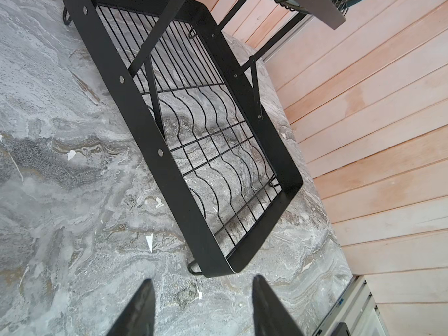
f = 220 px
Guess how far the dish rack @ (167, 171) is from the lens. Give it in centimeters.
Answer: About 25.5 cm.
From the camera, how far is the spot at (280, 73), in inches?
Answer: Close to 31.5 in.
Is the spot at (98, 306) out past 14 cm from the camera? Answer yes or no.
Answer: yes
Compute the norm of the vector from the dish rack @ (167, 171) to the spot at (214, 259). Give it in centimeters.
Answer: About 10.6 cm, straight-line.
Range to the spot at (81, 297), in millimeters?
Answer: The camera is 202 mm from the spot at (81, 297).
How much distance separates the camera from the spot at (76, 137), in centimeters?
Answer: Close to 24.8 cm.
